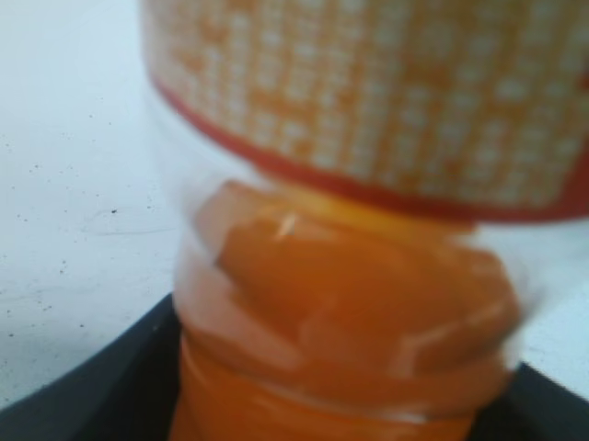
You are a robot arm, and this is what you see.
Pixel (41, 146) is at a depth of 18 cm.
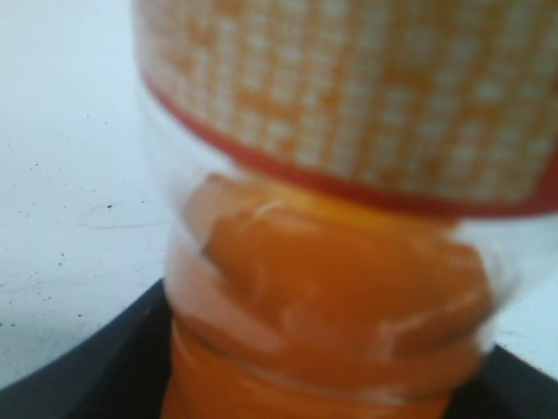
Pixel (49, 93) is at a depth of 21 cm.
